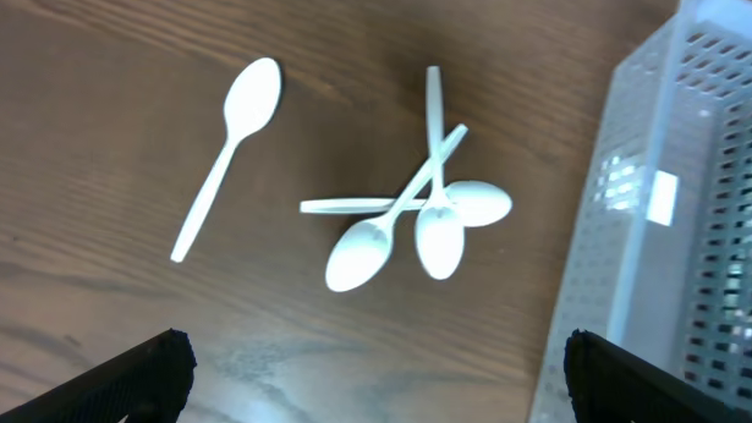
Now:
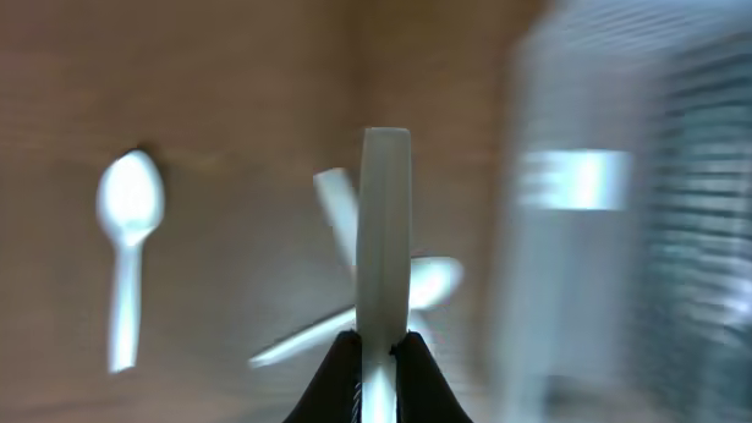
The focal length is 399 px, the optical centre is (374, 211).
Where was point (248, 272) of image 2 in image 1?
[338, 196]
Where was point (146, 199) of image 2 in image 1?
[270, 101]
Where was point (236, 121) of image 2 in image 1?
[367, 64]
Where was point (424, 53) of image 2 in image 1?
[535, 56]
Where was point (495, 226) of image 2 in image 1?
[574, 216]
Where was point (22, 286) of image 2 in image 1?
[119, 152]
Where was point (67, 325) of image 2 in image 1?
[145, 201]
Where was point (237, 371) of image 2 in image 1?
[295, 294]
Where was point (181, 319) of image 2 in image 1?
[257, 225]
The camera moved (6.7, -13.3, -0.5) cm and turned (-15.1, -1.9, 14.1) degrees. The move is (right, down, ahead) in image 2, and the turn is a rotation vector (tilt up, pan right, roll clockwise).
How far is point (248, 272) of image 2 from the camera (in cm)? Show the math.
Match in image 1: (338, 196)
Lens distortion: small
With the camera's turn undone = (338, 196) rotated by (15.1, 1.9, -14.1) degrees = (334, 97)
Shift in y = 97 - 272 = -175 px
Pixels from centre = 97 - 211 = -114 px
Depth = (focal length × move down - pixels from centre × move ahead) / shift = (399 × (-13.3) - (-114) × (-0.5)) / (-175) = (-5306.7 - 57) / (-175) = -5363.7 / (-175) = 30.6 cm
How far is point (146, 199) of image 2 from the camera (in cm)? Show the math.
Match in image 1: (270, 101)
Lens distortion: small
With the camera's turn undone = (270, 101) rotated by (15.1, 1.9, -14.1) degrees = (234, 11)
Shift in y = 11 - 199 = -188 px
Pixels from centre = 11 - 211 = -200 px
Depth = (focal length × move down - pixels from centre × move ahead) / shift = (399 × (-13.3) - (-200) × (-0.5)) / (-188) = (-5306.7 - 100) / (-188) = -5406.7 / (-188) = 28.8 cm
